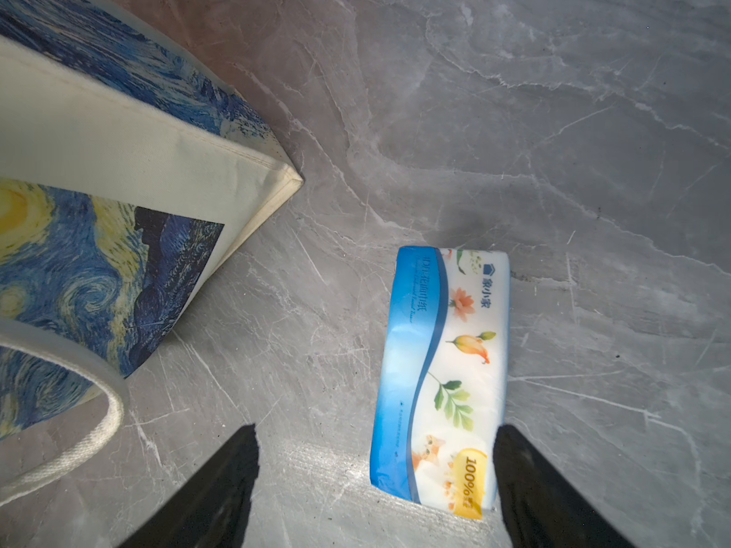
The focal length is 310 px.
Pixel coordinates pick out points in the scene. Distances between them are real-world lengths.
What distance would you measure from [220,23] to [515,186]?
1.335ft

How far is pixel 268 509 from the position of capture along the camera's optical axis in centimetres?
28.8

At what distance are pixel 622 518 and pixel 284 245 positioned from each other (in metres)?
0.335

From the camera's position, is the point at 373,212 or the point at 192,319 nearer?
the point at 373,212

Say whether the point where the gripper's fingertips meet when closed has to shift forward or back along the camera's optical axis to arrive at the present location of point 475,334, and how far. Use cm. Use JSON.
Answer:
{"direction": "forward", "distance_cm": 7.0}

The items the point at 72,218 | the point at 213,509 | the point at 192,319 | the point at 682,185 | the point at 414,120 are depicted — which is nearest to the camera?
the point at 213,509

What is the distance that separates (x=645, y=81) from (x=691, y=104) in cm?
3.6

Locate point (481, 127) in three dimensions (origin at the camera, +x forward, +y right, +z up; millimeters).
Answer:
(269, 104, 123)

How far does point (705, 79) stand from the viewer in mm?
219

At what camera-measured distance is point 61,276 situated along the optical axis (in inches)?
7.85

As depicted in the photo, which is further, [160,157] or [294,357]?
[294,357]

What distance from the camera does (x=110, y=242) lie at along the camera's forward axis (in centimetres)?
21.3

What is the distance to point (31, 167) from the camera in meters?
0.162

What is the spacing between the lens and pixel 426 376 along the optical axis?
0.561 ft

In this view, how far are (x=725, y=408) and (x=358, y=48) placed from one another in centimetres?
41.1

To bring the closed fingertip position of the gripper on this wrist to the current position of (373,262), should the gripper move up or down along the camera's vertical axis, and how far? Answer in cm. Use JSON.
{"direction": "up", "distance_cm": 5.9}

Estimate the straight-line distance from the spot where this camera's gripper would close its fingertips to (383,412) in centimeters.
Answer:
8.6

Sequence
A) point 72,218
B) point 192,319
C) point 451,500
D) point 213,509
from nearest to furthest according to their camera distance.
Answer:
point 213,509 → point 451,500 → point 72,218 → point 192,319

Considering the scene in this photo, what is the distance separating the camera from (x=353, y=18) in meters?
0.327

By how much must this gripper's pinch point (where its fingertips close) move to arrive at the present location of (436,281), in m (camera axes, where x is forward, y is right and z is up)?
(0.079, 0.037, 0.045)

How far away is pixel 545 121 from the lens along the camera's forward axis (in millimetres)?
252

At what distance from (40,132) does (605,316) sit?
35.9 cm

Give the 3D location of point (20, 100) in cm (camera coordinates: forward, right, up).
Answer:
(14.6, -15.9, 7.5)

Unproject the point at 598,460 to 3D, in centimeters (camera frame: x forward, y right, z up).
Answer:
(21.3, 16.6, -12.3)

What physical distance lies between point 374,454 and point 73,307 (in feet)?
0.716

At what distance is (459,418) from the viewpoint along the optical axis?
162 millimetres
